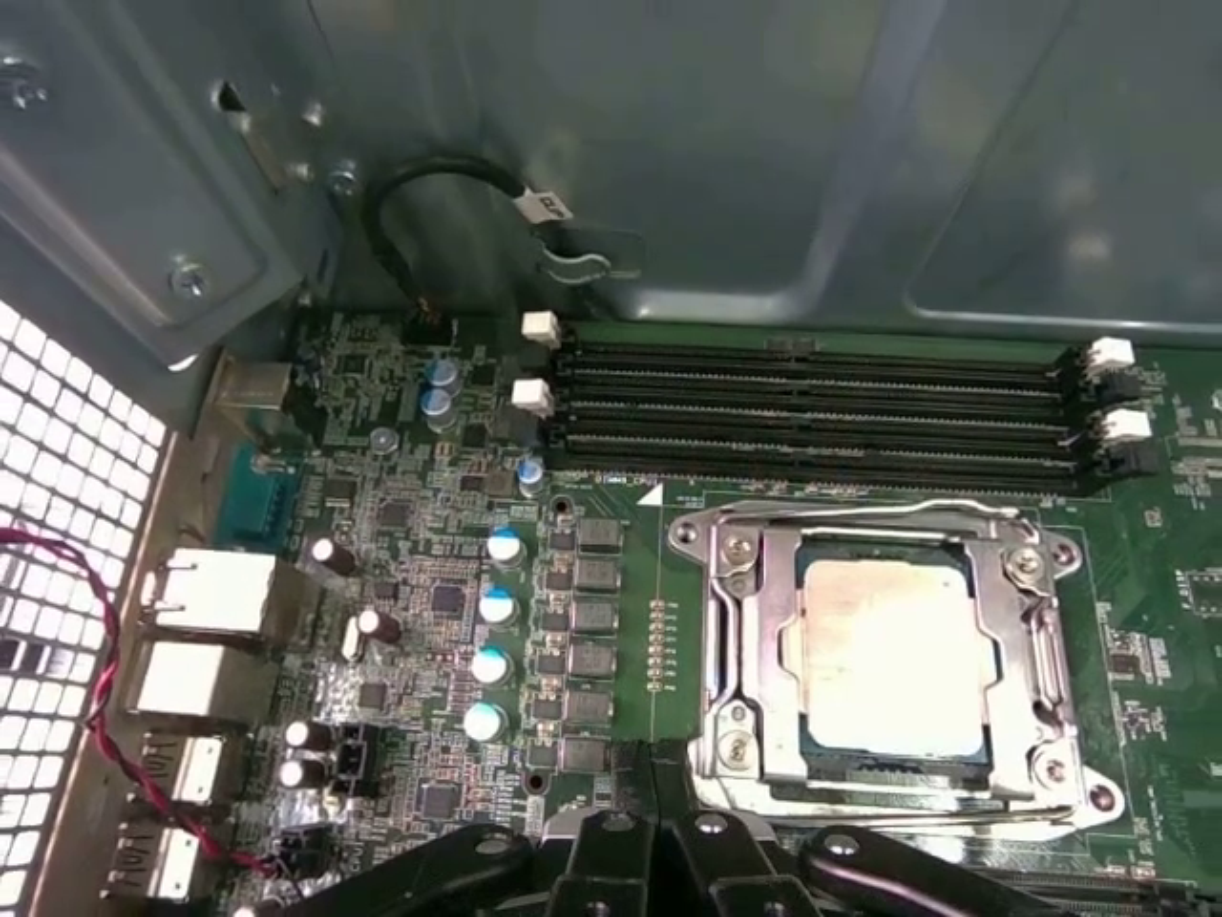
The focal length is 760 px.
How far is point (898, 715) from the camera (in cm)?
16.9
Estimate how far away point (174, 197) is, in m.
0.131
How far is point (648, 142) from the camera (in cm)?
16.1
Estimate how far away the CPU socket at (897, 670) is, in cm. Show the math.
Physical size ~ 8.4 cm
Edges: (706, 674), (1066, 668)
Apparent size = sqrt((1066 - 706)**2 + (674 - 668)**2) = 360 px
Distance from the camera = focal length * physical size / apparent size = 760 * 8.4 / 360 = 17.7 cm
